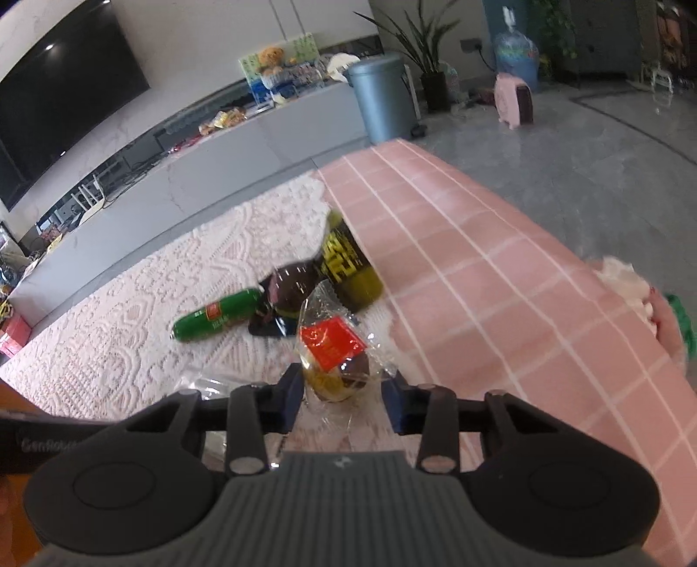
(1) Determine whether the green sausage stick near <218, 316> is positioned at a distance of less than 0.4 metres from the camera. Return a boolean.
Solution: True
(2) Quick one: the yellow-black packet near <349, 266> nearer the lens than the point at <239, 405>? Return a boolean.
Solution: False
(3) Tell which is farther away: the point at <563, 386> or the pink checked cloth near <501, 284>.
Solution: The pink checked cloth near <501, 284>
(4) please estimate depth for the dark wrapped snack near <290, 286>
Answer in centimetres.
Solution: 21.4 centimetres
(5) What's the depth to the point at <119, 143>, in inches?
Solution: 50.9 inches
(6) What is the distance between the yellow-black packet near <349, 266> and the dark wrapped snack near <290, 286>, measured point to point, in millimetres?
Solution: 41 millimetres
